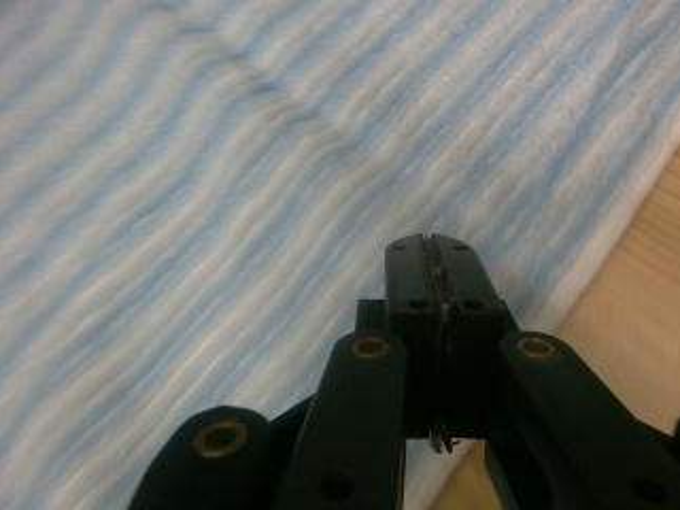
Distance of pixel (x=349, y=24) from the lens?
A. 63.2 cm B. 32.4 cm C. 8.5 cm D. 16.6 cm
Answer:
D. 16.6 cm
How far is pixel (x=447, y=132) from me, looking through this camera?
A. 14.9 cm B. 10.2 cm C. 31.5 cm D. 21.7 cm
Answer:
A. 14.9 cm
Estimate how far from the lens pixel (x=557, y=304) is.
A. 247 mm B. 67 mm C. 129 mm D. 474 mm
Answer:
C. 129 mm
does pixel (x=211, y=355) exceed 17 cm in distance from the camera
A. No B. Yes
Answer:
A. No
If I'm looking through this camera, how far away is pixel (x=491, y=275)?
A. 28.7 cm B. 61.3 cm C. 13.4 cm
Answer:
C. 13.4 cm
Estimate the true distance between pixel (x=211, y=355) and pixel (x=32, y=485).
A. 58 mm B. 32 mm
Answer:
A. 58 mm
